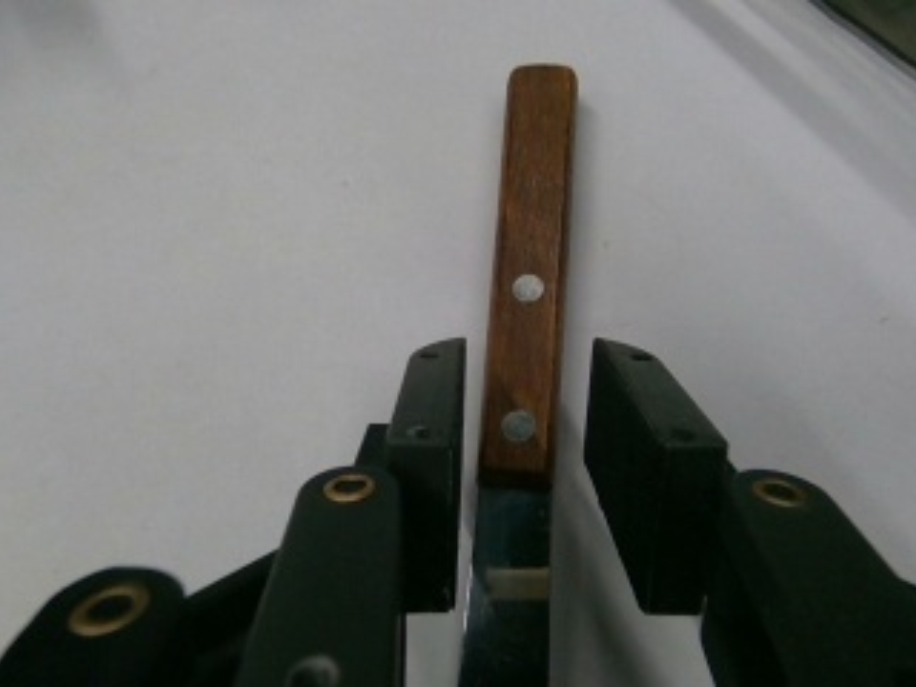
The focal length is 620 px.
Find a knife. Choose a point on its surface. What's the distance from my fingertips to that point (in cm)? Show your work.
Where the fingertips would meet: pixel (515, 391), depth ≈ 11.2 cm
Knife: pixel (505, 636), depth ≈ 8.0 cm
Forward = object depth − fingertip depth = 8.0 − 11.2 = -3.2 cm
Right of the fingertips ≈ -0.4 cm
Down from the fingertips ≈ 3.0 cm
Total distance = √(forward² + right² + down²) = √((-3.2)² + (-0.4)² + 3.0²) = 4.4 cm
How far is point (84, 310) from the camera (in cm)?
14.0
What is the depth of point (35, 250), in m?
0.15
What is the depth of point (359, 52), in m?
0.17
